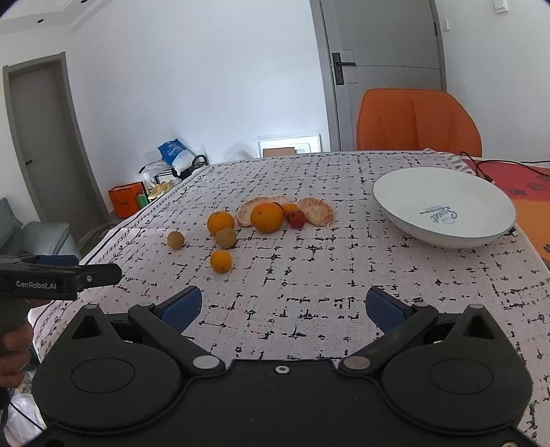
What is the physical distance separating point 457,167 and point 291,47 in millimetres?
1532

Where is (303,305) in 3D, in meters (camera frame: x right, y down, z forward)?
(0.018, 0.071, 0.224)

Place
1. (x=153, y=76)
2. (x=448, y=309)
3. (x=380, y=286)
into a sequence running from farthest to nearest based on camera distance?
(x=153, y=76)
(x=380, y=286)
(x=448, y=309)

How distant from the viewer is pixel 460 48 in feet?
3.136

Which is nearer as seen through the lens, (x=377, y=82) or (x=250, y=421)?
(x=250, y=421)

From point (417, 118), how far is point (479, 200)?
0.610m

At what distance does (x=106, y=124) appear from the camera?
2.004m

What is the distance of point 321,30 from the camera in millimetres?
1338

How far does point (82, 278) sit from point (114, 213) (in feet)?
9.406

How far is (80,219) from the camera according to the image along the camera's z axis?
212.0cm

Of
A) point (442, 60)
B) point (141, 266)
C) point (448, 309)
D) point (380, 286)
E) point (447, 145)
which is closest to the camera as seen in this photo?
point (448, 309)

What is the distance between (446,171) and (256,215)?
1.012 feet

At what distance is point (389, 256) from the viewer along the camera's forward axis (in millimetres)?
260

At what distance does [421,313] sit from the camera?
0.078 meters

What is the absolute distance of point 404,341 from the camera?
0.207 ft

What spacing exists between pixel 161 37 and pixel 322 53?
4.339 ft

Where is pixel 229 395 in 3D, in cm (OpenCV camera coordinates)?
(-1.1, 3.6, 4.5)

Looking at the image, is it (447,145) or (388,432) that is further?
(447,145)

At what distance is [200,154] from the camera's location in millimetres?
2035

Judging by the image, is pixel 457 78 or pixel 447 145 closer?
pixel 447 145

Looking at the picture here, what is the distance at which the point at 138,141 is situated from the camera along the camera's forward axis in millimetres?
2061

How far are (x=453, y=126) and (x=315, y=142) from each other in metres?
1.162

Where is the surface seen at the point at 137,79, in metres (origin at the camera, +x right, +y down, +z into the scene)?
(-1.279, -1.299, 1.721)
